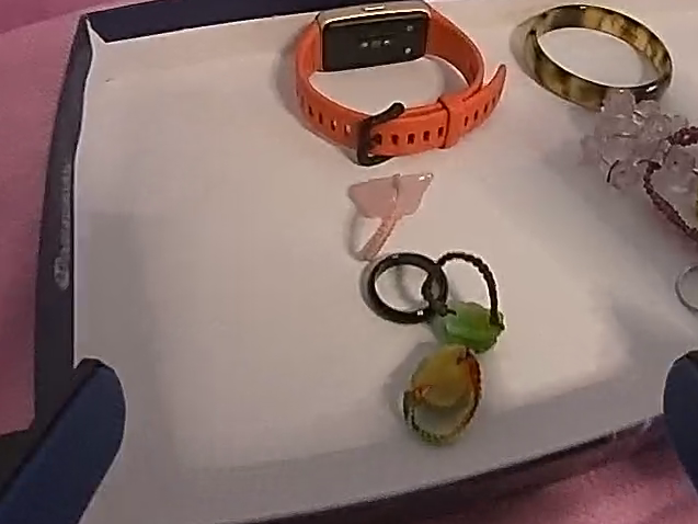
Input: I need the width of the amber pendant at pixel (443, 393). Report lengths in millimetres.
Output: My estimate is 18 mm.
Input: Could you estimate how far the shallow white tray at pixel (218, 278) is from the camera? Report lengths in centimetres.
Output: I'd estimate 18.3 cm.
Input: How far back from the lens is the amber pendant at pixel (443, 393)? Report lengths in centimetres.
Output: The depth is 15.4 cm.
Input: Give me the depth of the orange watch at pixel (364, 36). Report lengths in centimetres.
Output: Looks like 24.1 cm.
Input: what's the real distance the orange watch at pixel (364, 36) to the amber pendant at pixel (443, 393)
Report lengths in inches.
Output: I'd say 5.3 in.
